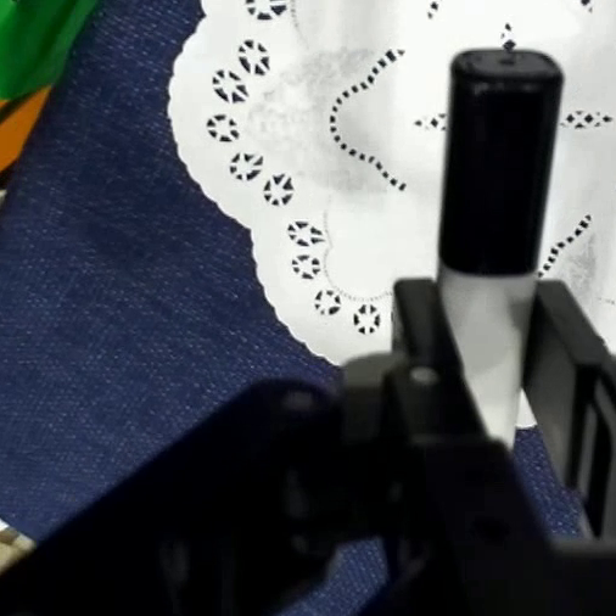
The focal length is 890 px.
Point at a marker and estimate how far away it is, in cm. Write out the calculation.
Pixel: (499, 164)
Edge pixels: (440, 238), (540, 250)
Size in the image = √((540 − 440)² + (250 − 238)²) = 101 px
Actual size ≈ 1.9 cm
Distance from the camera = focal length × actual size / size in the image = 890 × 1.9 / 101 = 16.7 cm
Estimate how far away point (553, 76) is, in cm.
15.5
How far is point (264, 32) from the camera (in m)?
0.301
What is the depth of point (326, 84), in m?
0.307
